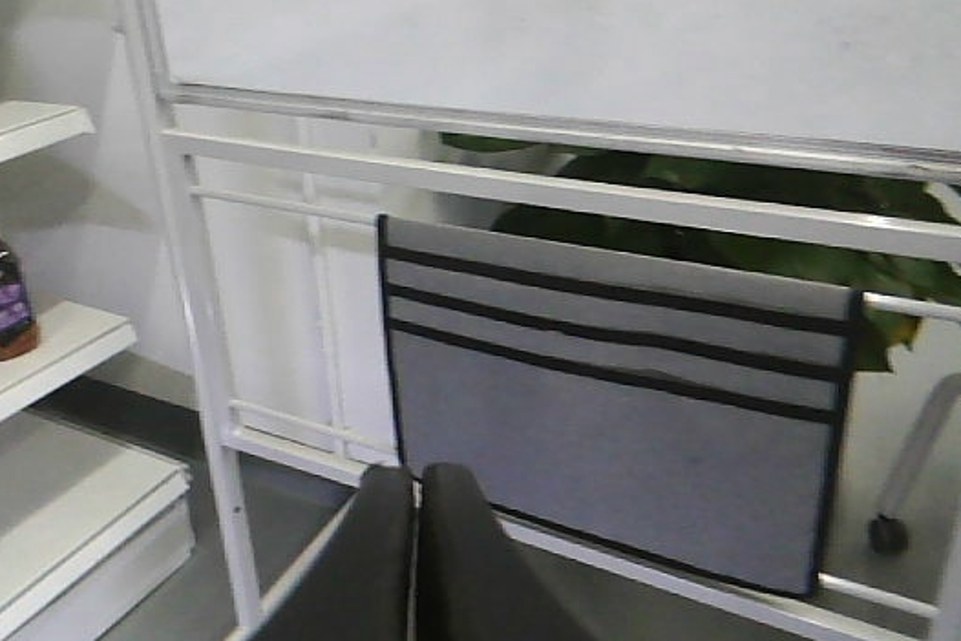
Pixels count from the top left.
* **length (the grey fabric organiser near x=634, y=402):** 39 centimetres
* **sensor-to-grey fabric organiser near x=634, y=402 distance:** 77 centimetres
